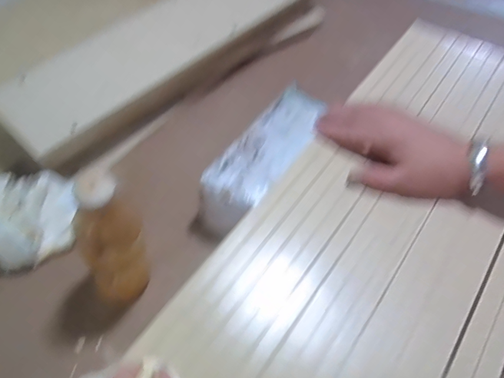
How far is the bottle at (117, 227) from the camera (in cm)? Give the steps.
Edge pixels: (82, 171), (137, 299)
True size: about 15.0 cm
Size in pixels = sqrt((137 - 82)^2 + (299 - 171)^2) = 139 px
Focal length: about 400 px
Depth = focal length * true size / size in pixels = 400 * 15.0 / 139 = 43.2 cm
